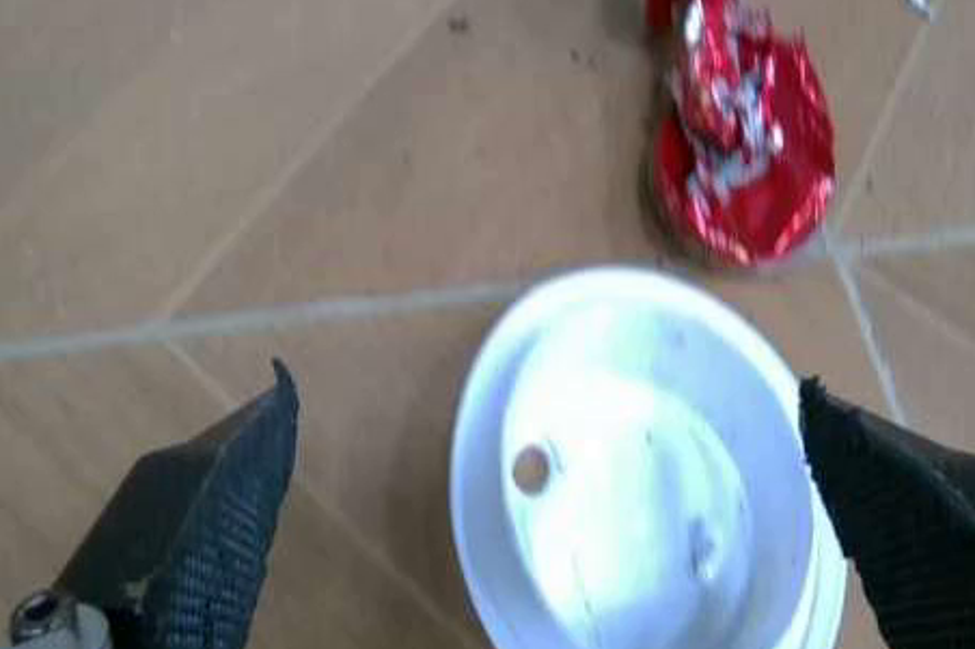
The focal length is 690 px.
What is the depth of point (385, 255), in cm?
22.0
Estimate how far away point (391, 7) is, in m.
0.26
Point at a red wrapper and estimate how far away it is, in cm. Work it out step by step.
Pixel: (743, 156)
Opposite edges: (668, 76), (815, 75)
Size in pixels = sqrt((815 - 668)**2 + (76 - 75)**2) = 147 px
Actual size ~ 4.9 cm
Distance = focal length * actual size / size in pixels = 690 * 4.9 / 147 = 23.0 cm
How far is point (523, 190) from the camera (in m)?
0.23
